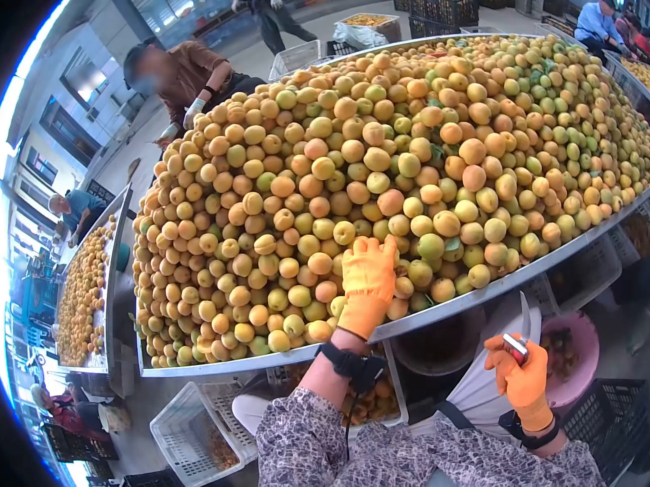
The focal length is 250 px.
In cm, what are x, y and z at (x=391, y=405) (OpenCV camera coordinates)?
(16.6, 44.4, 55.5)

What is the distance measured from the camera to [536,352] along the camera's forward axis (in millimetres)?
191

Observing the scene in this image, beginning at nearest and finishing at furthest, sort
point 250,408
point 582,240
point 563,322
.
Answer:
point 582,240 < point 250,408 < point 563,322

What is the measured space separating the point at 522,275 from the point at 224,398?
3.290 feet

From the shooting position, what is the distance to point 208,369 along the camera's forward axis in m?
0.482

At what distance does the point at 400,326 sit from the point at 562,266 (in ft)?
2.345

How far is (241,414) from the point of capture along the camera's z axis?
455mm

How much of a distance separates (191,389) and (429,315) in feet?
2.716

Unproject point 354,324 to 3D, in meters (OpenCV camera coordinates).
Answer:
(0.039, 0.114, 0.334)

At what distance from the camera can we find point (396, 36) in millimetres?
1446

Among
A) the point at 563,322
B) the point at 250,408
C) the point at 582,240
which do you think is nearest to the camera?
the point at 582,240

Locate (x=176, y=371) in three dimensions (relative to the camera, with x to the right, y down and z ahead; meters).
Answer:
(-0.407, 0.333, 0.510)

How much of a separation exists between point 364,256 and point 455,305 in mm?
185

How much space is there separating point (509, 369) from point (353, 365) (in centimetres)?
21.3

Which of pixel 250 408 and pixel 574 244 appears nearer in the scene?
pixel 574 244

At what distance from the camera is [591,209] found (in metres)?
0.304

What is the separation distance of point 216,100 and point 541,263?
1.389m

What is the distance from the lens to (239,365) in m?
0.467

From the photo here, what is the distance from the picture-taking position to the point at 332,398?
0.306m

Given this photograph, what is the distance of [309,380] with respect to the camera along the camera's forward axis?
1.038ft

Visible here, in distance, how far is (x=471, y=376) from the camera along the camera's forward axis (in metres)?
0.383
